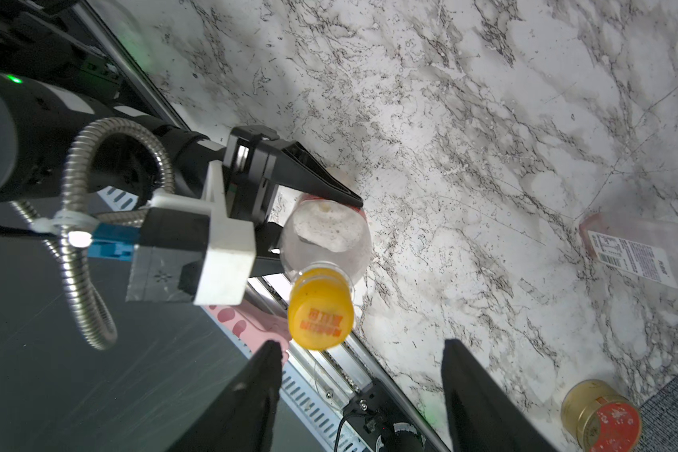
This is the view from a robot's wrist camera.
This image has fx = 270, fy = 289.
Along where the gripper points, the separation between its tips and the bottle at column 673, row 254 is 17.1 centimetres.
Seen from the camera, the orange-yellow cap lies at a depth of 11.8 centimetres.
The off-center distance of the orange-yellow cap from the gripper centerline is 2.0 centimetres to the left.
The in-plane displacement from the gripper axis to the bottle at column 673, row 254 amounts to 32.3 centimetres to the right and 8.0 centimetres down.
